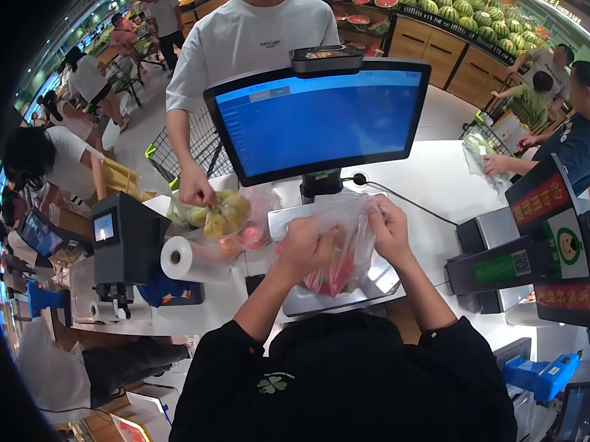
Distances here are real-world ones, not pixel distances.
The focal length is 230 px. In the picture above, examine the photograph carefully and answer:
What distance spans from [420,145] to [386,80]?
63.2cm

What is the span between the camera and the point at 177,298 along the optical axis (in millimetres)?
663

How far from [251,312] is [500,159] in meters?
1.03

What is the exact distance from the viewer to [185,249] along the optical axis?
53.7 cm

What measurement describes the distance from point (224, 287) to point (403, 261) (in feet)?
2.02

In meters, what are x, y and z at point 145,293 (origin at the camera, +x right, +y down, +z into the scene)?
(-0.523, 0.233, 0.624)

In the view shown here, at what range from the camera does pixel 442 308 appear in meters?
0.31

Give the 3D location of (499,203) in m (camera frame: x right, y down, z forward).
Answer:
(0.885, -0.088, 0.693)

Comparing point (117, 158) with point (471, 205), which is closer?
point (471, 205)

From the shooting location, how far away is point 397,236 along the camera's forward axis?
30.2cm

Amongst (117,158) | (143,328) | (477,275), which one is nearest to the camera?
(477,275)

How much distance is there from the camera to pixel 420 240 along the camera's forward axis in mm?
714

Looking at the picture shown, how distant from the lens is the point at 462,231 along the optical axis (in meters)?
0.68

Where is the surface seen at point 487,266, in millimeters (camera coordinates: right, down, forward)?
(498, 118, 428)

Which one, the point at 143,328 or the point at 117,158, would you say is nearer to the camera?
the point at 143,328

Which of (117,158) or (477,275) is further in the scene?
(117,158)

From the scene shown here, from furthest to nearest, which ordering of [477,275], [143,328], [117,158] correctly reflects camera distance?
1. [117,158]
2. [143,328]
3. [477,275]

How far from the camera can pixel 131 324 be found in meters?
0.66

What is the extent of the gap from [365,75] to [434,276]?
2.181 feet

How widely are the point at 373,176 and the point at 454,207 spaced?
13.89 inches

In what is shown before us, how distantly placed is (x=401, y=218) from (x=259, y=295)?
0.25 m

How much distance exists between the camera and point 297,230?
0.30m

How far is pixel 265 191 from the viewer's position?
651 mm
